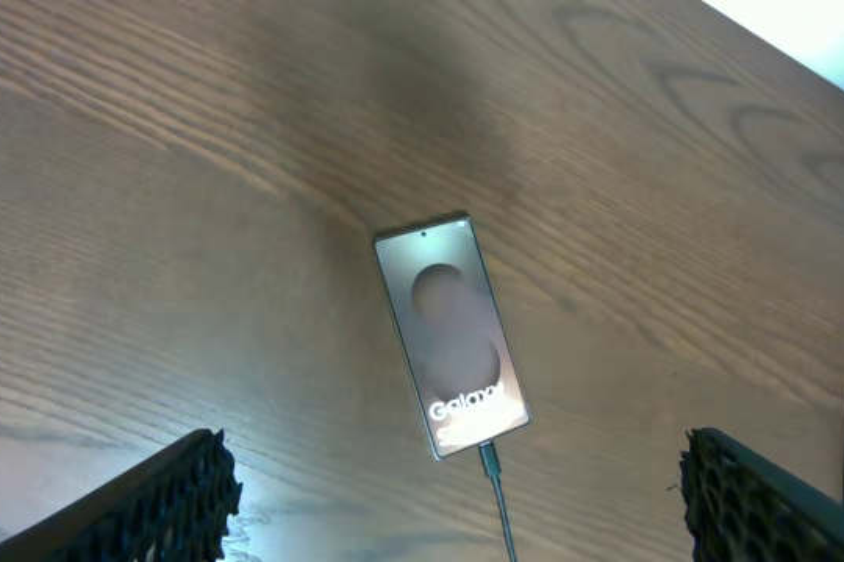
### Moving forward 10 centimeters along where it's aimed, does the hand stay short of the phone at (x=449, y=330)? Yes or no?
yes

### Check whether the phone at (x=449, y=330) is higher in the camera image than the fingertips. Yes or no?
yes

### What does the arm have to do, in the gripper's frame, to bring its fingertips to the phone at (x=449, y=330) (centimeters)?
left 0.4 centimeters, down 12.1 centimeters, forward 24.4 centimeters

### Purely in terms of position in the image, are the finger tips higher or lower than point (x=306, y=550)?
higher

